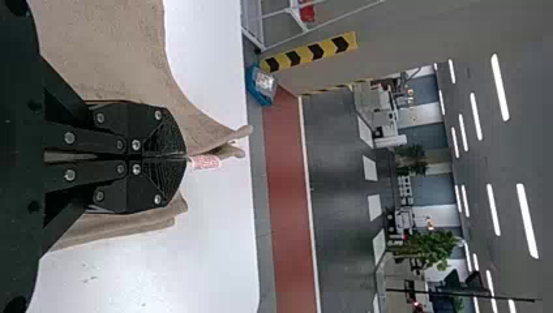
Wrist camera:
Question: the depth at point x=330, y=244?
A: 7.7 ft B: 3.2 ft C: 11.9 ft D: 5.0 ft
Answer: C

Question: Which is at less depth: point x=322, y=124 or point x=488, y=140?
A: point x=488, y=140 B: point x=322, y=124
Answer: B

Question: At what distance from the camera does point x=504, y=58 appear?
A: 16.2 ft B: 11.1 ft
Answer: A

